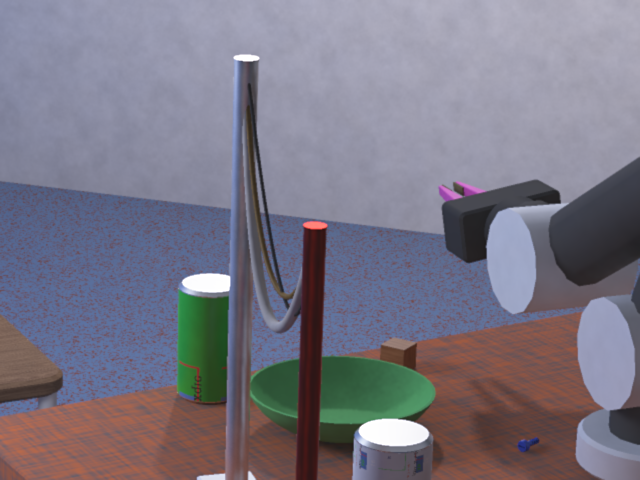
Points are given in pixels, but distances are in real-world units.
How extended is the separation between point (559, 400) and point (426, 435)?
0.456 m

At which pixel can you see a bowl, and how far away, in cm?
(344,394), 208.7 cm

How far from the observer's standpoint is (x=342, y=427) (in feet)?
6.342

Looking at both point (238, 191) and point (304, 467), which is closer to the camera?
point (304, 467)

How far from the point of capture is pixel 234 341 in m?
1.782

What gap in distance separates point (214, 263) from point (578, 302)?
3063 millimetres

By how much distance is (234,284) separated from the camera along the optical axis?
176.7 cm

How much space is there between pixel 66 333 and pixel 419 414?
2.646 meters

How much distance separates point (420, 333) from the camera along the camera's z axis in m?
4.614

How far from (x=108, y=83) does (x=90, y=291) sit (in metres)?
0.919

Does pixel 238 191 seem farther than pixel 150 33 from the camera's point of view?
No

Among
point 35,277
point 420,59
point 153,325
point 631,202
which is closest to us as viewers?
point 631,202

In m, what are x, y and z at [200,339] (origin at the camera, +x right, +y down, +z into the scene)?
(-0.121, 0.101, 2.050)

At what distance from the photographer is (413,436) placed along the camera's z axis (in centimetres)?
169.0

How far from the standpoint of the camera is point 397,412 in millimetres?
2046

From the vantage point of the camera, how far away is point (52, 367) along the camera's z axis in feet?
9.916

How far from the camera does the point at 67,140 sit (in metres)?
5.642

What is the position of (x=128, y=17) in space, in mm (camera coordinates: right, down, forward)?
(-518, -602, 5487)
